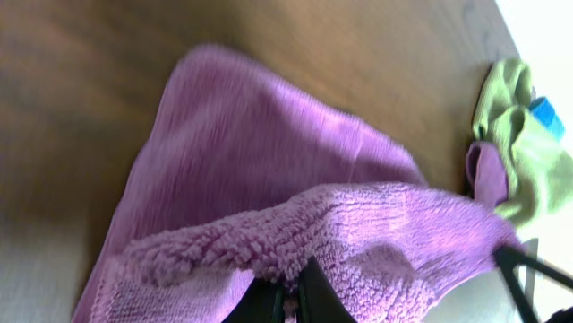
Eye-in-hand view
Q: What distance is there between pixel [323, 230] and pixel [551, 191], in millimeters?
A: approximately 411mm
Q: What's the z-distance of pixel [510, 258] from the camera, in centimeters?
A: approximately 22.2cm
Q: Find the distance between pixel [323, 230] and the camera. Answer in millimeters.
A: approximately 132mm
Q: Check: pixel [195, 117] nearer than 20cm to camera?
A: yes
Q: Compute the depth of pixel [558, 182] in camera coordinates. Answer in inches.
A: approximately 15.1in
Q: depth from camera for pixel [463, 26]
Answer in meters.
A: approximately 0.376m
